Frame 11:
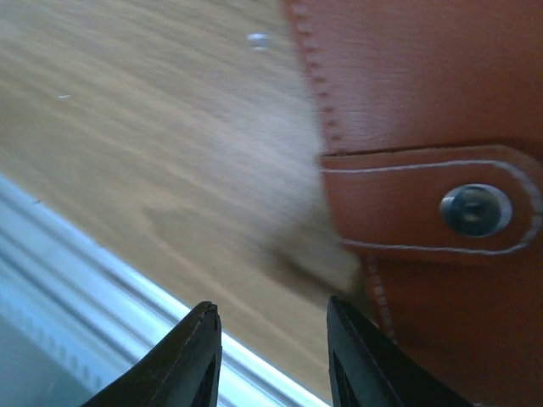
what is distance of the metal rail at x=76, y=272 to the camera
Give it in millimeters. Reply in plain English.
It's 174 mm away.
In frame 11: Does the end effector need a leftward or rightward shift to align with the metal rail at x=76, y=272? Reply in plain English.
Left, no doubt.
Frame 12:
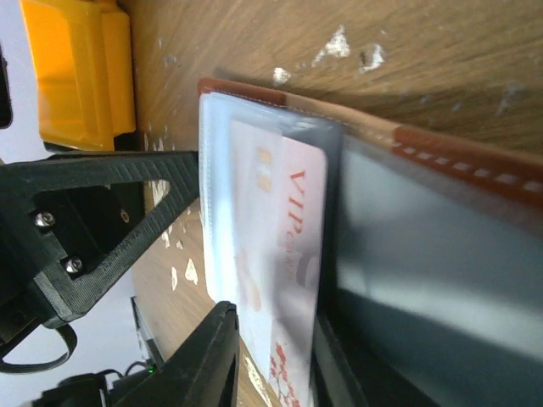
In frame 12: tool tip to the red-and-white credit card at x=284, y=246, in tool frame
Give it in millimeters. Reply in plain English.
Move the gripper 3 mm right, 23 mm up and 2 mm forward.
